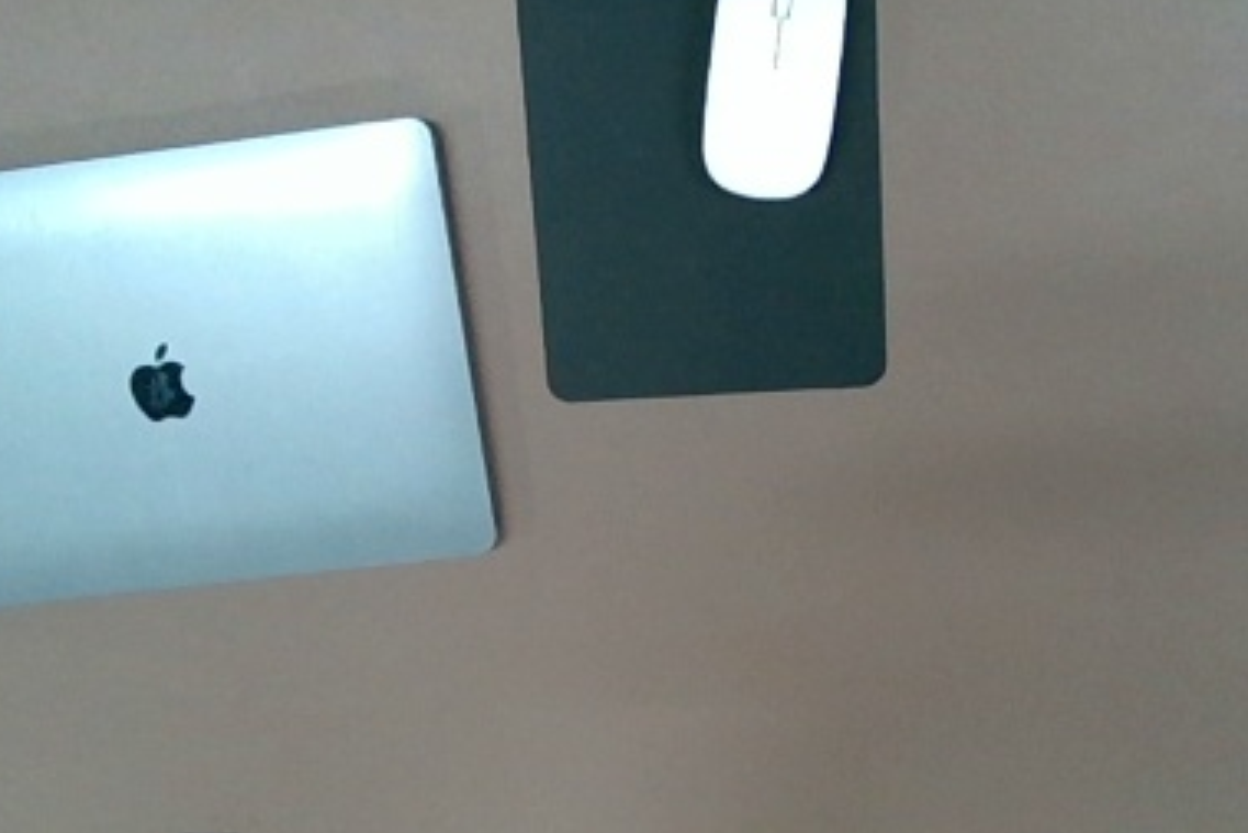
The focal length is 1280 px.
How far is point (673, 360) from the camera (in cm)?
61.9
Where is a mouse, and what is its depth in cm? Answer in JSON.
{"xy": [778, 24], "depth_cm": 56.0}
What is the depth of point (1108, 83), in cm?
59.0
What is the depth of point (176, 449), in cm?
62.7
